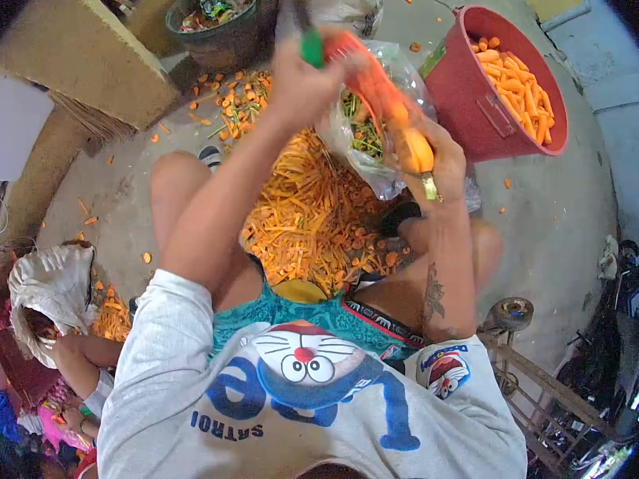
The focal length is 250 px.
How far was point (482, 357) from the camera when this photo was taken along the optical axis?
270mm

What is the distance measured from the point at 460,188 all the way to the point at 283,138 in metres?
0.196

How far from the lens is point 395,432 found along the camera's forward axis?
0.568ft

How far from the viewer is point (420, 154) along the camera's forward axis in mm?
225

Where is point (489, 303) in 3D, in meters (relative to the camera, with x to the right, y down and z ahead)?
(0.846, 0.311, 0.976)

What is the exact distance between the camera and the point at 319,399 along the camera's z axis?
8.90 inches

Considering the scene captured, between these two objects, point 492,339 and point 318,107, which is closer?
point 318,107

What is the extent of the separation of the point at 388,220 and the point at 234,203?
0.700 meters

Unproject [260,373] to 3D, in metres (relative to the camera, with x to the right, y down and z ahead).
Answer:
(-0.065, 0.147, 0.236)

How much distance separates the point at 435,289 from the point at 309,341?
0.616 feet

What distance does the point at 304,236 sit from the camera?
820mm

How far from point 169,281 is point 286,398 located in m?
0.182

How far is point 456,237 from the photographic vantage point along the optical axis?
0.269 meters

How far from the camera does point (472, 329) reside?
296mm

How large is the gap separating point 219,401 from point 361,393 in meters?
0.147

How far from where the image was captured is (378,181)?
55.1 centimetres

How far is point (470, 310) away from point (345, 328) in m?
0.230

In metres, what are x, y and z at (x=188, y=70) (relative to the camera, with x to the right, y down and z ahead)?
(-0.513, -0.673, 0.694)

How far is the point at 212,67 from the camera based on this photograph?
0.709 metres
